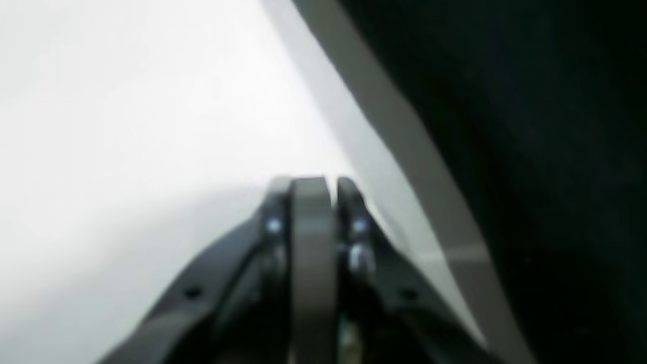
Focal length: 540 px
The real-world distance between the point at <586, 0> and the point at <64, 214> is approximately 5.0 inches.
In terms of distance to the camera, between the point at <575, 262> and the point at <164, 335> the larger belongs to the point at <575, 262>.
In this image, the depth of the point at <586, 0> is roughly 5.1 inches.
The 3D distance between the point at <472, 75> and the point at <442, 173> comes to 0.9 inches.
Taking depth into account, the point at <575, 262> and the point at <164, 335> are 3.7 inches apart.
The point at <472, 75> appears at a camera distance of 5.0 inches.
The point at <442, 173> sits 5.1 inches from the camera.
